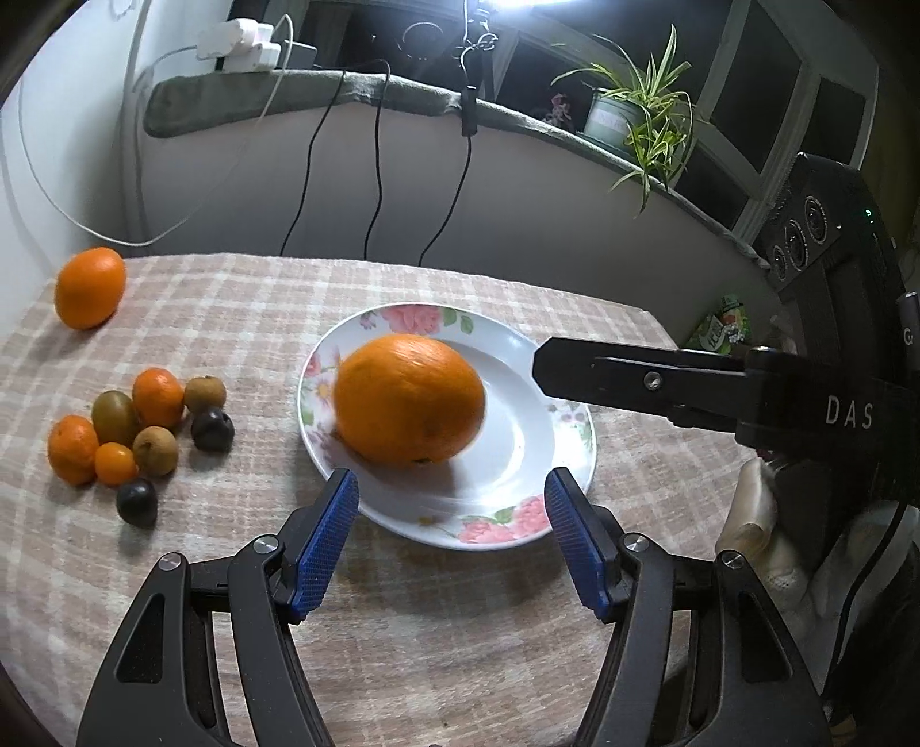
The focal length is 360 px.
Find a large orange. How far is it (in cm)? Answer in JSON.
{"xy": [410, 399], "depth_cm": 14.3}
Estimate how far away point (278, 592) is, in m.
0.06
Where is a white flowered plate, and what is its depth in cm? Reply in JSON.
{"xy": [517, 459], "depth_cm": 21.4}
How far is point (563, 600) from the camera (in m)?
0.16
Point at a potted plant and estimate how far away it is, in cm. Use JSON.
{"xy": [632, 115], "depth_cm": 38.5}
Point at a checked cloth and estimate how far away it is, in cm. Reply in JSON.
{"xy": [402, 632], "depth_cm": 13.0}
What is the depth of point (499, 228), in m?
0.48
